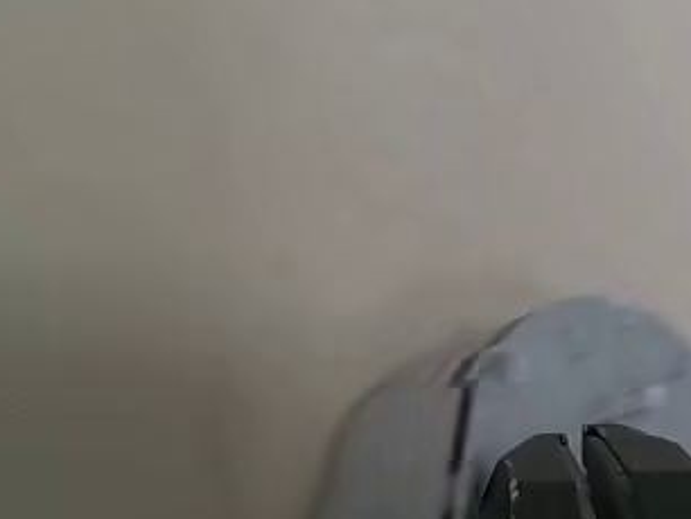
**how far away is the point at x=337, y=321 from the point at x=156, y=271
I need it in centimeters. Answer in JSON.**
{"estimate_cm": 2.6}

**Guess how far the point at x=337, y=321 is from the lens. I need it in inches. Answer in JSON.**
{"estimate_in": 4.9}

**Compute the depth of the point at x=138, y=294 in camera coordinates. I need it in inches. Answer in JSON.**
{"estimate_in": 4.2}

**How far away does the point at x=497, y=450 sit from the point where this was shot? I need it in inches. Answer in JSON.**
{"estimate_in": 3.6}

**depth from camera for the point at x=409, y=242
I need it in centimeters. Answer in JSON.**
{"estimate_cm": 13.9}

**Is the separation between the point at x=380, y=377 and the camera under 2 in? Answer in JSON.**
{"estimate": false}

